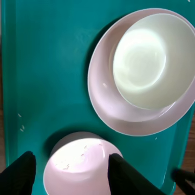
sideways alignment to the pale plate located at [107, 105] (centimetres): 5.5 right
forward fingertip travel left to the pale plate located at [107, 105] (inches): 6.7
